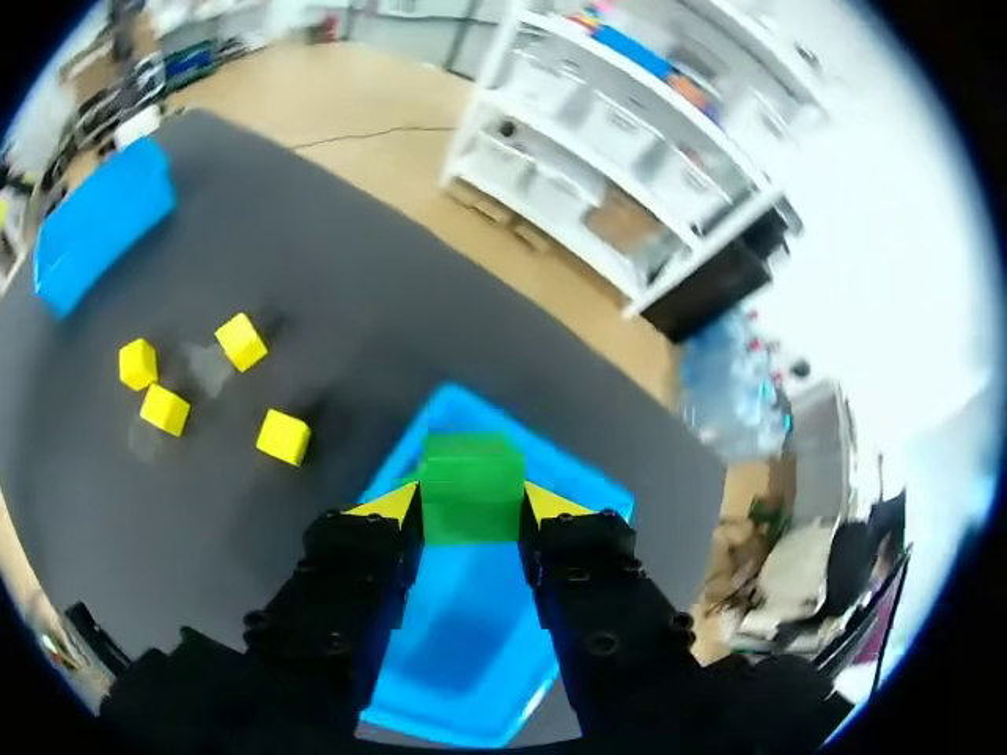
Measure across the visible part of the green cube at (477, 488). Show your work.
True span ~ 3.4 cm
Edges: (420, 488), (523, 488)
Span in the image = 523 - 420 = 103 px
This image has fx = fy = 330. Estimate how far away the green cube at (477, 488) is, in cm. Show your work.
Distance from the camera = focal length * true span / span in the image = 330 * 3.4 / 103 = 10.9 cm
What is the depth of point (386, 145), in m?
1.43
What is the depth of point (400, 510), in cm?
9.2
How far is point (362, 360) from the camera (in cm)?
26.8
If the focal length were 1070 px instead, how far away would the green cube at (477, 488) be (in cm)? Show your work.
Distance from the camera = focal length * true span / span in the image = 1070 * 3.4 / 103 = 35.3 cm
